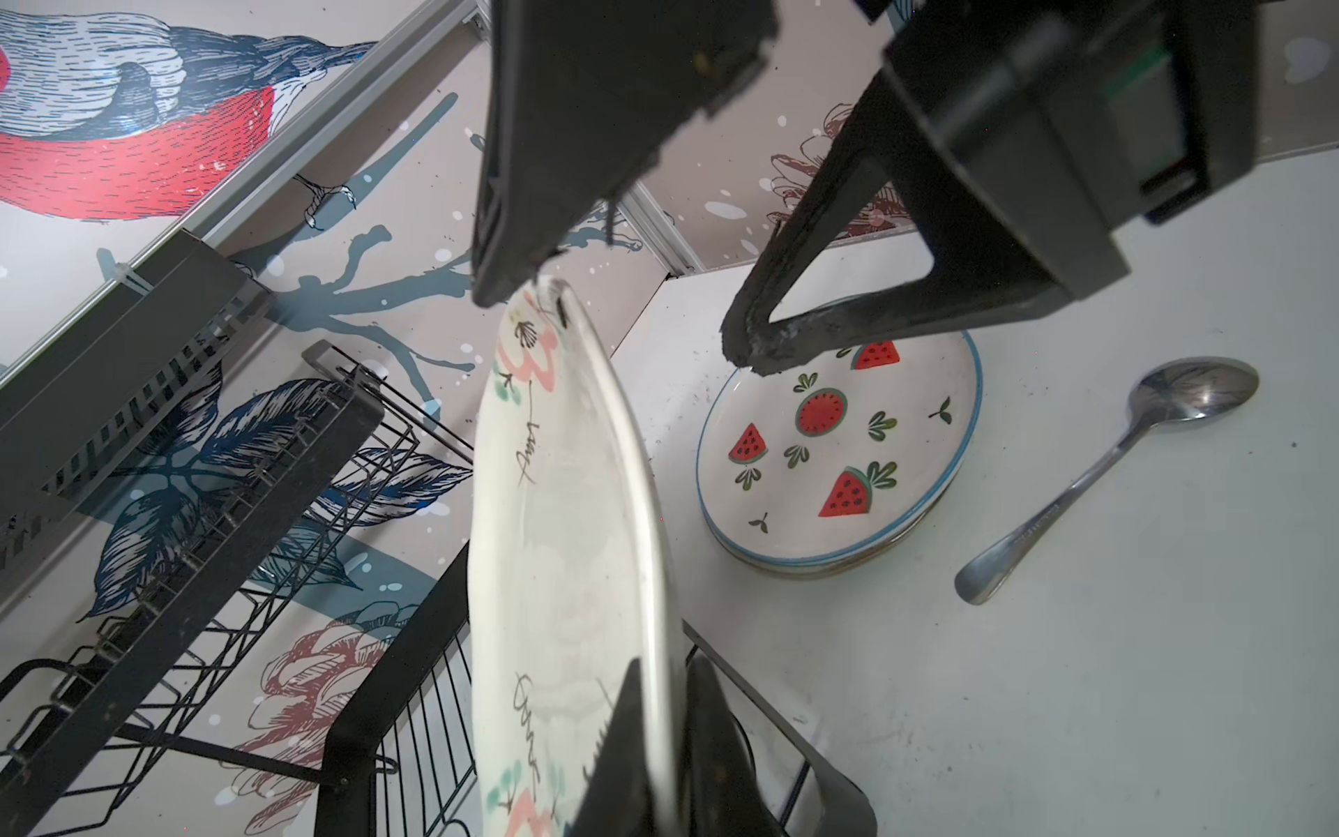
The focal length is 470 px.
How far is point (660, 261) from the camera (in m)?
0.786
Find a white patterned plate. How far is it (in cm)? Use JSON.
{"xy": [574, 643], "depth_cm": 14.1}
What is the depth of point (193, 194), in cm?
47.3
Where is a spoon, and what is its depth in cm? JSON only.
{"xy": [1197, 388], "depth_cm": 22.7}
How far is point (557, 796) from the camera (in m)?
0.131
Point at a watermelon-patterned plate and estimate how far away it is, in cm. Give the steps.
Pixel: (834, 443)
Edges: (698, 488), (971, 433)
Size in pixels = √((971 − 698)² + (488 − 433)²) = 278 px
Real size ≈ 18.8 cm
Distance = focal length × real size / size in pixels = 470 × 18.8 / 278 = 31.8 cm
